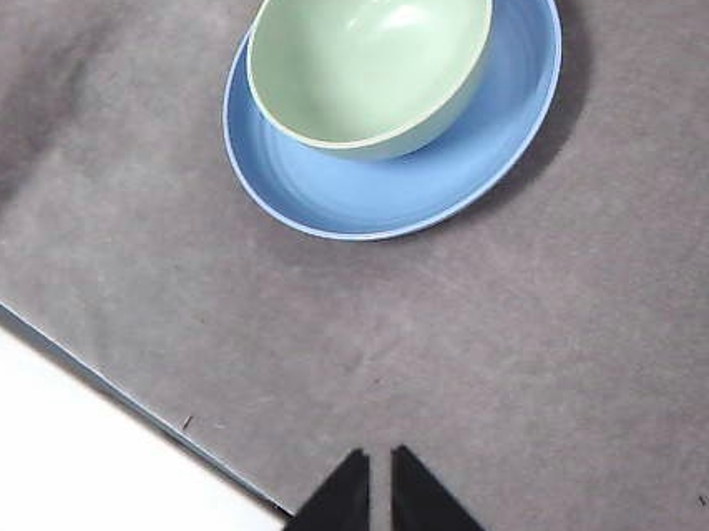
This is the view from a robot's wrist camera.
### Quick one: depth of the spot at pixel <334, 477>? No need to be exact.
0.11m

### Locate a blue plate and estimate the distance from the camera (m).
<503, 97>, 0.41m

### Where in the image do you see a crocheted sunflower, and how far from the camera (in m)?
no crocheted sunflower in view

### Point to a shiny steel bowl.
shiny steel bowl not found

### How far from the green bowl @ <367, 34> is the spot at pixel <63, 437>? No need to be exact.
0.30m

